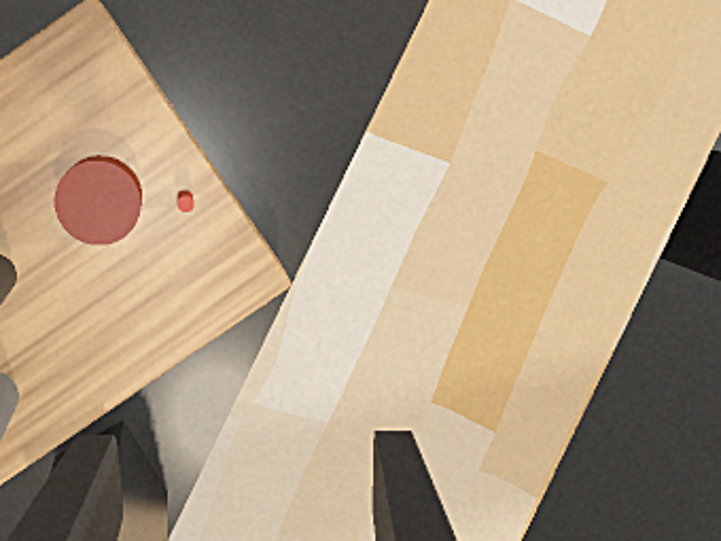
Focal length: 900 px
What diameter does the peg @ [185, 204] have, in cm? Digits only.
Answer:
0.5
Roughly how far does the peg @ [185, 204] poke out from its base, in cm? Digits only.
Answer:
1.5
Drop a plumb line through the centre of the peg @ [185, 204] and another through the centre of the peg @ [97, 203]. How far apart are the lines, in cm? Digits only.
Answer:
2.5
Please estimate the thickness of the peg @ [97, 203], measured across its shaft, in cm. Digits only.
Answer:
2.5
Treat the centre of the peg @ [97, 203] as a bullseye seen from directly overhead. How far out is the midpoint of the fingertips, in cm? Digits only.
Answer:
4.5
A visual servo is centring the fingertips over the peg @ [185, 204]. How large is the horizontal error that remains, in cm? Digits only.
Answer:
3.1
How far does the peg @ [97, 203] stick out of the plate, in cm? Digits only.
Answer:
1.7
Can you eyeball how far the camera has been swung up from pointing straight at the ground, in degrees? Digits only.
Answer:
17
